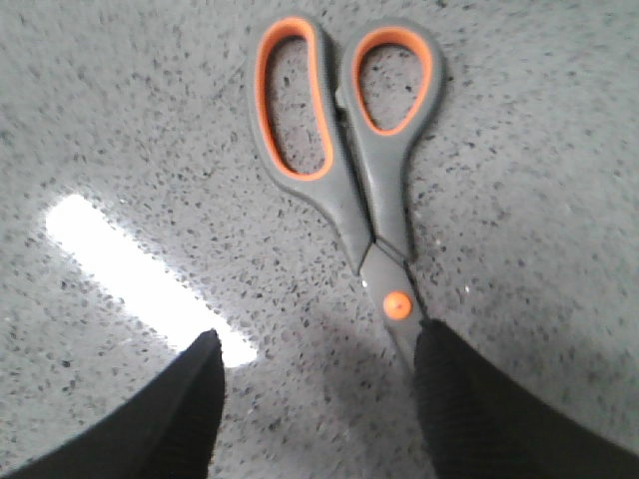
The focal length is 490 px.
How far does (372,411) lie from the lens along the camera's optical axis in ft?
0.596

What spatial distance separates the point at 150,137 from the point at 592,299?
0.184m

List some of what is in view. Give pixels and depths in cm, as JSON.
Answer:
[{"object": "scissors", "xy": [383, 172], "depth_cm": 18.4}]

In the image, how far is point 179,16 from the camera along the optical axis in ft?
0.685

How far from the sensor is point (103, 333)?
0.619 feet

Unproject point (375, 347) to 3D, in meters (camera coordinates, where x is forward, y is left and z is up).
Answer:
(0.185, -0.020, -0.045)

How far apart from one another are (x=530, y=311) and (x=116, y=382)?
6.22 inches

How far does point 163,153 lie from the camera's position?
0.199 metres

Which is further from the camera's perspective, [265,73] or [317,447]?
[265,73]

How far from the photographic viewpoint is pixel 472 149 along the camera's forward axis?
0.641ft

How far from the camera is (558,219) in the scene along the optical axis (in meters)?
0.190

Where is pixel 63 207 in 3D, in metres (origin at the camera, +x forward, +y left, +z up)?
(0.196, 0.104, 0.009)

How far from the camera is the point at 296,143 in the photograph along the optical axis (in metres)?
0.197

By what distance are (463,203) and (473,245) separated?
0.68 inches

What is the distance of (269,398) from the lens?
18.3 cm

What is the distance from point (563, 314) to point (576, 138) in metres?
0.070
